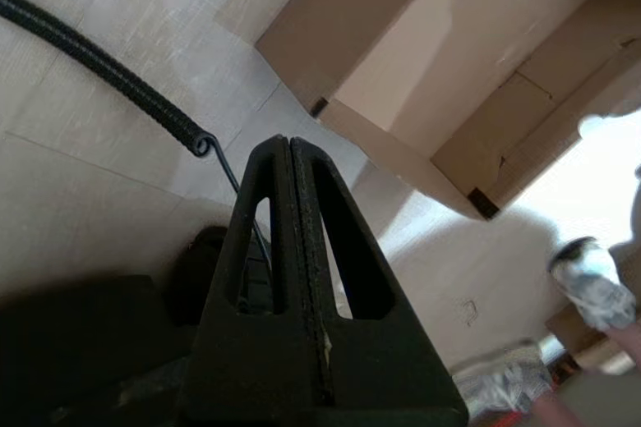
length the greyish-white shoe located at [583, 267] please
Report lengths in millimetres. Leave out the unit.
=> 169
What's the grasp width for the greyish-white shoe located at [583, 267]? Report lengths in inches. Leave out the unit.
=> 3.6
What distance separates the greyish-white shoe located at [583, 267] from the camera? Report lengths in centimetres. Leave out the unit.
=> 93.2
